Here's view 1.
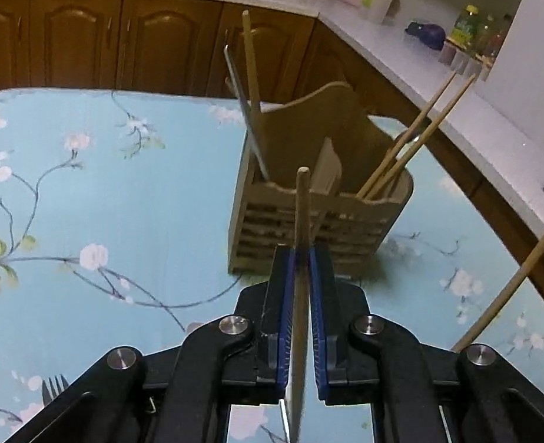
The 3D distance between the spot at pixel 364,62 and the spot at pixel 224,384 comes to 1.023 m.
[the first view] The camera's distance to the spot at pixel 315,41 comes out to 1.206 m.
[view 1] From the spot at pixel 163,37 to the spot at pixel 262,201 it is 1.081 m.
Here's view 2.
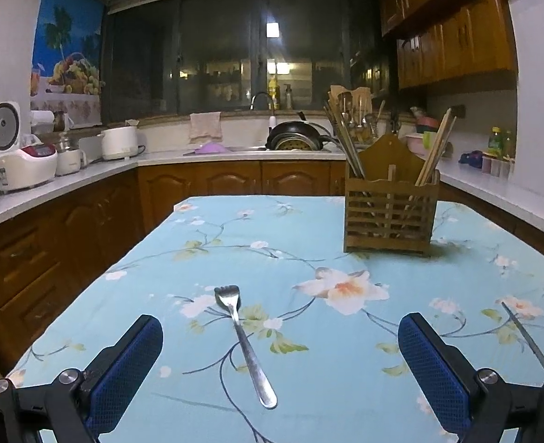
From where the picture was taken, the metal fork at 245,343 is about 0.247 m away.
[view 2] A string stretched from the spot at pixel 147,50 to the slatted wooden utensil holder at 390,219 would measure 2.372 m.
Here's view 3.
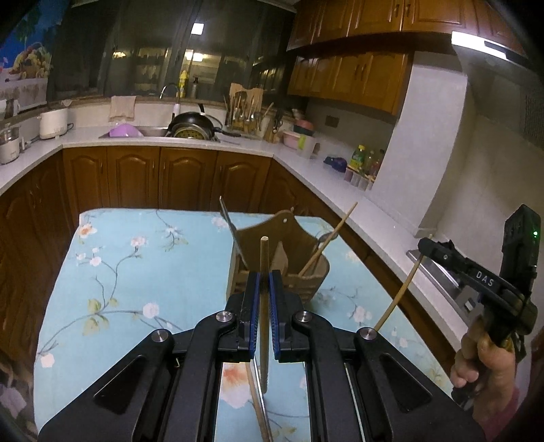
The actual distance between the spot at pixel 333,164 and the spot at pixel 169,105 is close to 1.331 m.
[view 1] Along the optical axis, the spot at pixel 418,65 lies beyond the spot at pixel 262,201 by 0.634 m.
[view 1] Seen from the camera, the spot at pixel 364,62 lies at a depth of 0.932 m.
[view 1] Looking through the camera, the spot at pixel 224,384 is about 0.069 m away.
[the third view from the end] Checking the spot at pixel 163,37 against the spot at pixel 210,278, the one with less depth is the spot at pixel 210,278.
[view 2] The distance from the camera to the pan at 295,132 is 1.498 m.
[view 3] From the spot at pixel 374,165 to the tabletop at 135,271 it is 1.283 m.
